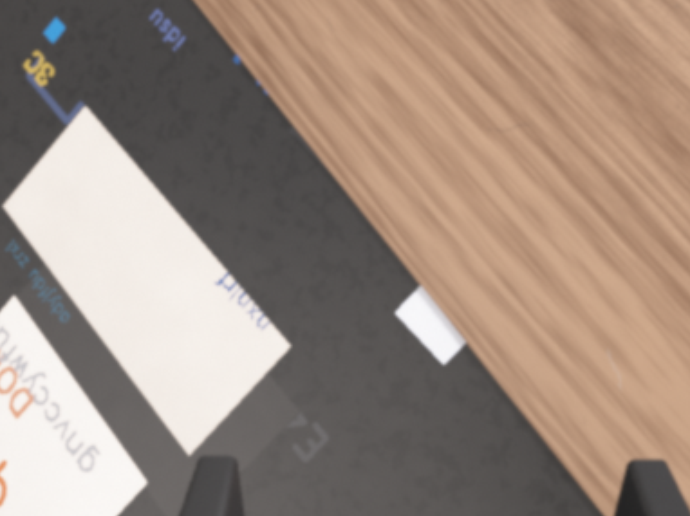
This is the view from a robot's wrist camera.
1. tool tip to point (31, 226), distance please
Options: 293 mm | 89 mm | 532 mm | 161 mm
293 mm
